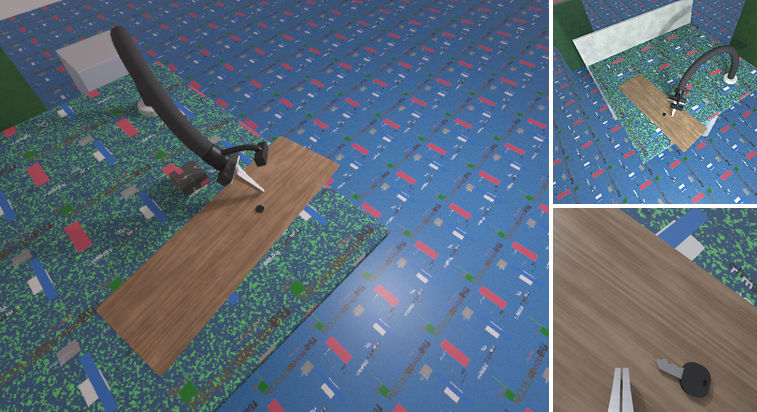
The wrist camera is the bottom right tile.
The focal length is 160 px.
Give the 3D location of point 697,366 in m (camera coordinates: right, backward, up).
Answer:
(0.028, -0.116, -0.039)

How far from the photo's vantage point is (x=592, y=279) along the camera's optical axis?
0.360 ft

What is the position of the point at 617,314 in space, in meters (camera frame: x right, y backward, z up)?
(-0.027, -0.109, -0.003)

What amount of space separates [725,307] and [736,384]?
59mm

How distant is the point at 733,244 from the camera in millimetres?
179

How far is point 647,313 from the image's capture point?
118 mm

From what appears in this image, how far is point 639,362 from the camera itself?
10.5cm

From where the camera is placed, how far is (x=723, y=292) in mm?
151

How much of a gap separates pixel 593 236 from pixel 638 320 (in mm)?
75

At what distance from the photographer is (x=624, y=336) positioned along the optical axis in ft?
0.348

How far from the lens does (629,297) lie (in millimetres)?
116

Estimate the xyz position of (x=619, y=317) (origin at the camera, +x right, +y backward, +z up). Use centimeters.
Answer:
(-2.5, -10.9, -0.5)

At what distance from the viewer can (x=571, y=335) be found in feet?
0.307

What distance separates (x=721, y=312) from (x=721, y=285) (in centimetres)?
2.6

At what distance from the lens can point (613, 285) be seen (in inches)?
4.50

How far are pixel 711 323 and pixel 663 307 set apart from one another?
0.135ft
